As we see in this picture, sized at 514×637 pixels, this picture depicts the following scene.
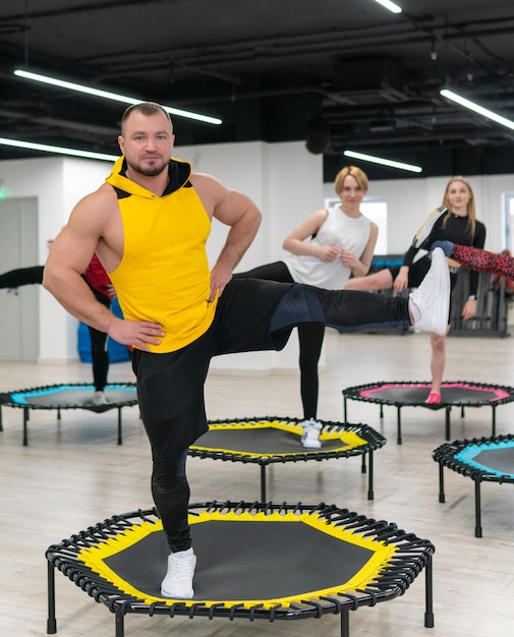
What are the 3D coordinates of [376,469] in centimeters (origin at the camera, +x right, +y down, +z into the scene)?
(71, 90, 505)

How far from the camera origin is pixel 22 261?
11.3 metres

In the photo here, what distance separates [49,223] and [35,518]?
290 inches

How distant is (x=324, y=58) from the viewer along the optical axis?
9.45 metres

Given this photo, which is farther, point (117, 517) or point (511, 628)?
point (117, 517)

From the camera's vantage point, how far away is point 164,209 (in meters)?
2.60

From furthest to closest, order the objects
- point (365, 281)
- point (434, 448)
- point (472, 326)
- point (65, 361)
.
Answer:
point (472, 326)
point (65, 361)
point (434, 448)
point (365, 281)

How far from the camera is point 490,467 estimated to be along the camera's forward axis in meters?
3.92

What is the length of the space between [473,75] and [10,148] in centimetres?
601

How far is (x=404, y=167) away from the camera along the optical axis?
15.0m

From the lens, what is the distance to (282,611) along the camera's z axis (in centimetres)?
235

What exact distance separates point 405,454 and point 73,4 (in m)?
4.97

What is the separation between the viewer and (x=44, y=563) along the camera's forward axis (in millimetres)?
3432

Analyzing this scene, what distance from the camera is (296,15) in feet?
26.3

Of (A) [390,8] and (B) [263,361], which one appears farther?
(B) [263,361]

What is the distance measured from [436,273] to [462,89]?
323 inches

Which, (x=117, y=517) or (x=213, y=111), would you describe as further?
(x=213, y=111)

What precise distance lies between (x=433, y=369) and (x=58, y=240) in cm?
384

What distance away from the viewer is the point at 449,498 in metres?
4.38

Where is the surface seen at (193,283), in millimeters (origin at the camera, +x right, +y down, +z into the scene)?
(-197, -110, 2662)

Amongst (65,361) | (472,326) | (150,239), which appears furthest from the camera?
(472,326)

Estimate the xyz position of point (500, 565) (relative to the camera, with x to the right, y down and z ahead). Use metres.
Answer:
(0.96, 0.98, 3.37)

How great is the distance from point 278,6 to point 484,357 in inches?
213
